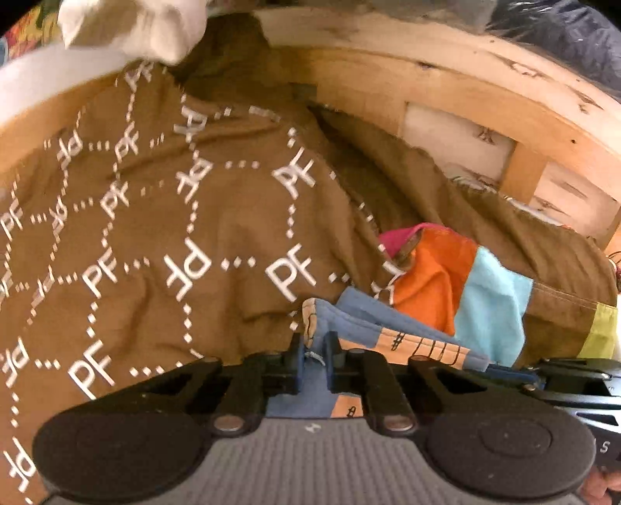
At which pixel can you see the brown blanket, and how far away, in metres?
[163,233], 0.171 metres

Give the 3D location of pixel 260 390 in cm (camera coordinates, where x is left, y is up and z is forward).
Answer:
(1.5, -3.5, 7.6)

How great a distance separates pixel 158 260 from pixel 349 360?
0.438ft

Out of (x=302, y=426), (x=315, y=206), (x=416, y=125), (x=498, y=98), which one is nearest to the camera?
(x=302, y=426)

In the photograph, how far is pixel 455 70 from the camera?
240mm

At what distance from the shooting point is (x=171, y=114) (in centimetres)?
18.8

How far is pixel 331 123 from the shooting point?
0.873 feet

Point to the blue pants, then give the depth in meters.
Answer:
(361, 330), 0.148 meters

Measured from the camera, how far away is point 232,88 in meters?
0.23

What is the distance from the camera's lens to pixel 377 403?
68 millimetres

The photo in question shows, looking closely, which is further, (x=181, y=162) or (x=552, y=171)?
(x=552, y=171)

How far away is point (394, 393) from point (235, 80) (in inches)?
11.52

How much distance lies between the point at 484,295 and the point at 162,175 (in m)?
0.25

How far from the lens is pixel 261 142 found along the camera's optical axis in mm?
191

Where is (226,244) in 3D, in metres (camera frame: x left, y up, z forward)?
(0.053, 0.014, 0.168)

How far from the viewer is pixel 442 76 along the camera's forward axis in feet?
0.83

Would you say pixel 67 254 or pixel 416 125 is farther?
pixel 416 125

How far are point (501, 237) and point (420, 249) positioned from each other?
2.96 inches

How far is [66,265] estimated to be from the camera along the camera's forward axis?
0.17 m
